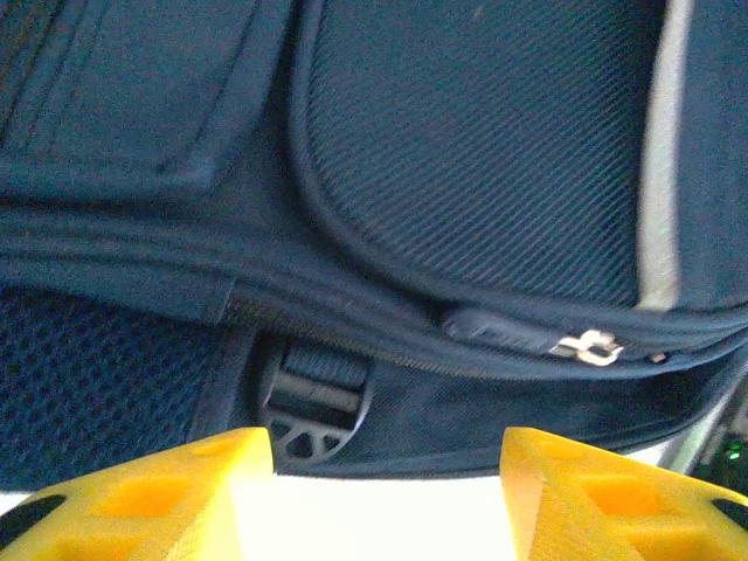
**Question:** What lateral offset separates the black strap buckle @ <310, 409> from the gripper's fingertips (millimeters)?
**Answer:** 20 millimeters left

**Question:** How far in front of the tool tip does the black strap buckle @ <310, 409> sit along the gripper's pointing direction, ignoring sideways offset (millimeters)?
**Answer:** About 28 millimeters

